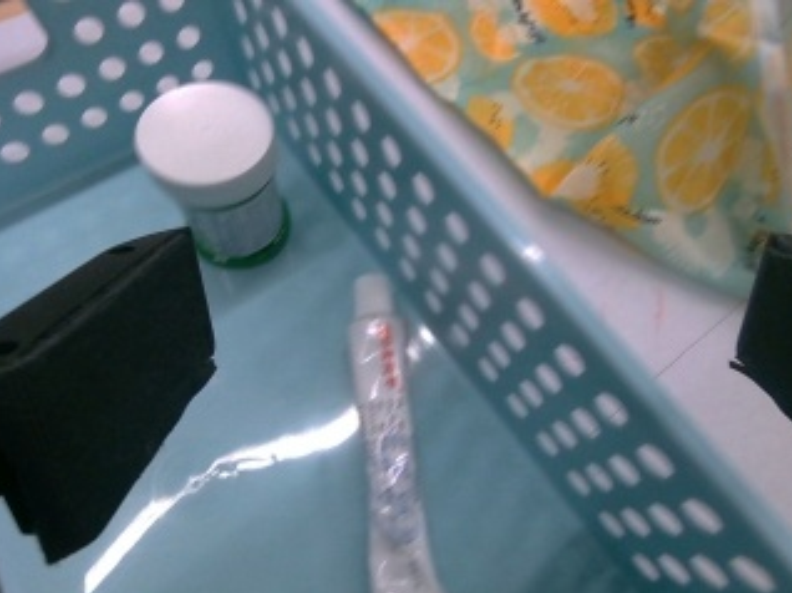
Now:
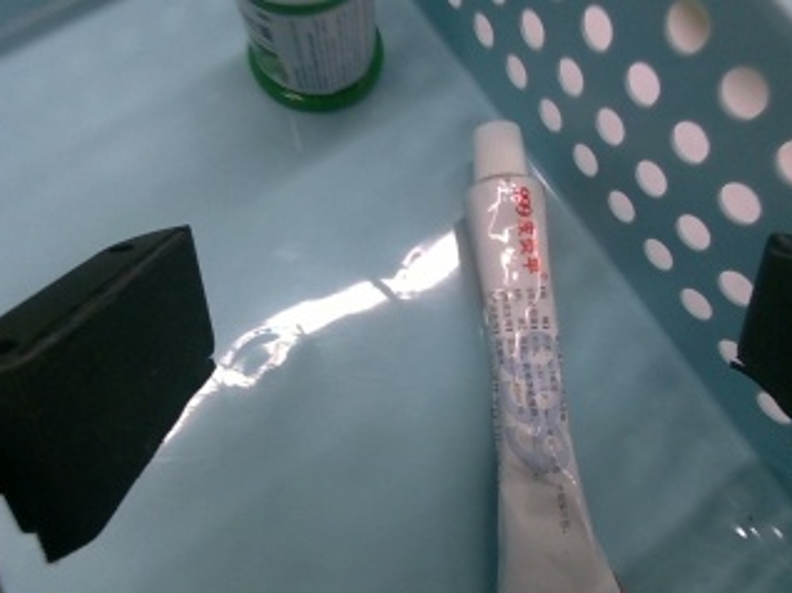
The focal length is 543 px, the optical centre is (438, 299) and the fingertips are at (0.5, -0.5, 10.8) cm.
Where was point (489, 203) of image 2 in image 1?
[361, 336]
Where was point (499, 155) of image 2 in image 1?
[370, 299]
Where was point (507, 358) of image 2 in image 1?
[371, 455]
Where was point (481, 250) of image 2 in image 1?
[356, 372]
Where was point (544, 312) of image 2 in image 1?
[400, 418]
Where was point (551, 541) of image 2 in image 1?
out of view
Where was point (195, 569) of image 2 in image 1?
out of view
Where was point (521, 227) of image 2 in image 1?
[384, 354]
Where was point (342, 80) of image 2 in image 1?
[257, 245]
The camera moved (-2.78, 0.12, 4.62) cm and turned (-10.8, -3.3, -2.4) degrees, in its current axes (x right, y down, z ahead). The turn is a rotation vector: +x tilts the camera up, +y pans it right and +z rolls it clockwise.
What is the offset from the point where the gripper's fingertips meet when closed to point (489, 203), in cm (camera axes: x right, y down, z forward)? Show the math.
In image 1: (361, 336)
Lens distortion: small
Without the rotation = (361, 336) rotated by (10.8, 3.3, 2.4) degrees = (393, 231)
Shift in x = 393 - 489 = -96 px
Pixels from centre = 393 - 438 = -45 px
Depth = (focal length * move right - pixels from centre * move ahead) / shift = (543 * (-2.78) - (-45) * 4.62) / (-96) = (-1509.54 - (-207.9)) / (-96) = -1301.64 / (-96) = 13.6 cm
Right of the camera = (x - centre x) * depth / focal length = (489 - 438) * 13.6 / 543 = 1.3 cm
Down from the camera = (y - centre y) * depth / focal length = (203 - 299) * 13.6 / 543 = -2.4 cm
From the fingertips = (right, down, depth) - fingertips = (1.3, -2.4, 13.6) - (0.5, -0.5, 10.8) = (0.8, -1.9, 2.8) cm
Would the fingertips close on that exact spot? no
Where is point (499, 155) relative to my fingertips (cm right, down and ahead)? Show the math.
In image 1: (370, 299)
Lens distortion: small
Without the rotation = (370, 299) rotated by (10.8, 3.3, 2.4) degrees = (403, 193)
Shift in x = 403 - 499 = -96 px
Pixels from centre = 403 - 438 = -35 px
Depth = (focal length * move right - pixels from centre * move ahead) / shift = (543 * (-2.78) - (-35) * 4.62) / (-96) = (-1509.54 - (-161.7)) / (-96) = -1347.84 / (-96) = 14.0 cm
Right of the camera = (x - centre x) * depth / focal length = (499 - 438) * 14.0 / 543 = 1.6 cm
Down from the camera = (y - centre y) * depth / focal length = (155 - 299) * 14.0 / 543 = -3.7 cm
From the fingertips = (right, down, depth) - fingertips = (1.6, -3.7, 14.0) - (0.5, -0.5, 10.8) = (1.1, -3.2, 3.2) cm
Would the fingertips close on that exact spot? no
